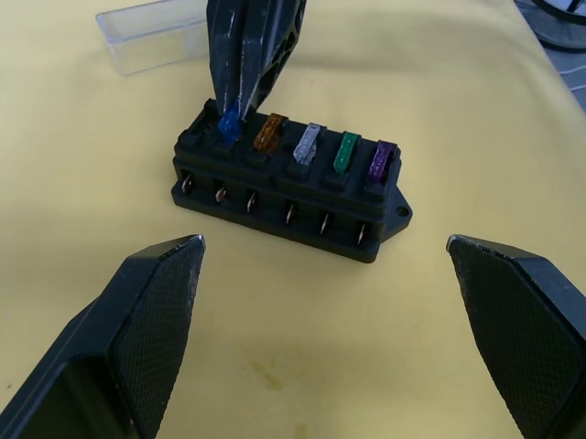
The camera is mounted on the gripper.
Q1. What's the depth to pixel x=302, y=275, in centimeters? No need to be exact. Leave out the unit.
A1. 15

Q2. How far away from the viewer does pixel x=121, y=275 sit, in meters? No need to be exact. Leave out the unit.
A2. 0.07

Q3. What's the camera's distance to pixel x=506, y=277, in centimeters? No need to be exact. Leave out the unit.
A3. 7

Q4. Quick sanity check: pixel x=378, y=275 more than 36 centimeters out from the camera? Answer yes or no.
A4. no

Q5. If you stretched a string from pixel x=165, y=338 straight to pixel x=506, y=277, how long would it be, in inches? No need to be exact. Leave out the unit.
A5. 3

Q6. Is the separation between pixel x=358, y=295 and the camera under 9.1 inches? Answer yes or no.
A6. yes

